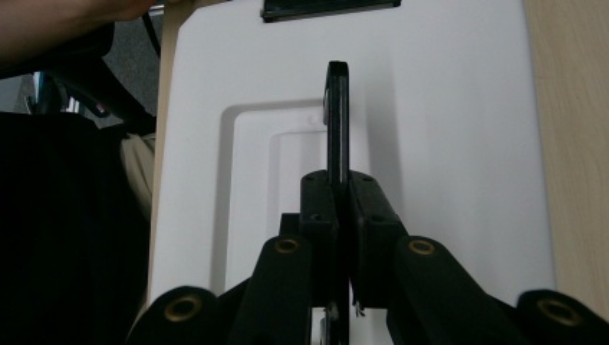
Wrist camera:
Q: Ranking point 381,171 and point 55,107 by distance from the camera, which comes out farther?
A: point 55,107
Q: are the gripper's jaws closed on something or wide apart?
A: closed on something
Q: How far does point 332,153 lie from the point of view of this shot (mm)?
A: 95
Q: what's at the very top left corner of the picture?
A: it's part of a person's bare arm.
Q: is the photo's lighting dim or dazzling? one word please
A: dim
Q: In terms of distance from the camera, does the white lid located at 445,144 exceed the point located at 338,114? (Y/N)
A: Y
